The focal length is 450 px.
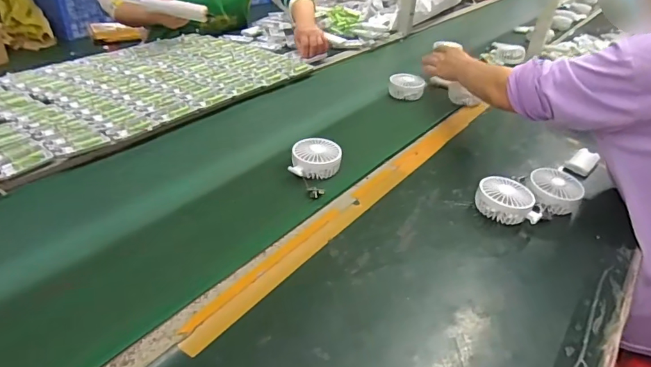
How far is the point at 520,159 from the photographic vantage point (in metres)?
0.903

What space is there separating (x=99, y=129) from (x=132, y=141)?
0.068m

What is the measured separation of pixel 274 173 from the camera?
778mm

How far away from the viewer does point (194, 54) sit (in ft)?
4.020

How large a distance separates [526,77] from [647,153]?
217 millimetres

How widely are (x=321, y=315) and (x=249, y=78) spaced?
2.391 ft

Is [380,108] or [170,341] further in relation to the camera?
[380,108]

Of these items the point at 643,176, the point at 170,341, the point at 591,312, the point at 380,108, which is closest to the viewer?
the point at 170,341

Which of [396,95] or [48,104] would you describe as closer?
[48,104]

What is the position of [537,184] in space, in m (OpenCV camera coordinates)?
(0.361, 0.002, 0.766)

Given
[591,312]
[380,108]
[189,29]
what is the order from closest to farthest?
[591,312], [380,108], [189,29]

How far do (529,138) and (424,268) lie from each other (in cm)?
50.0

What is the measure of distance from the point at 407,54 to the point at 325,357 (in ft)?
4.178

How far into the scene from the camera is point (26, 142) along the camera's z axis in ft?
2.619

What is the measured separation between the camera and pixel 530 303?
598 millimetres

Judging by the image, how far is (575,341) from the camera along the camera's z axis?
55.2 cm

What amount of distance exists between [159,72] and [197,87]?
0.430 ft

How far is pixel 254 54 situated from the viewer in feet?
4.104

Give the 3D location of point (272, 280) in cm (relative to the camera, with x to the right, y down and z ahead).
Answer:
(-6.9, 12.6, 58.4)

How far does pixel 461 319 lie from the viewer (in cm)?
56.6

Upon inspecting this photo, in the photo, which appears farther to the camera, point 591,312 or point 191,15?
point 191,15

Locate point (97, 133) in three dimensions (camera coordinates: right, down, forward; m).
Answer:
(-0.429, -0.095, 0.846)

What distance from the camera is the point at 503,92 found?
2.726 feet
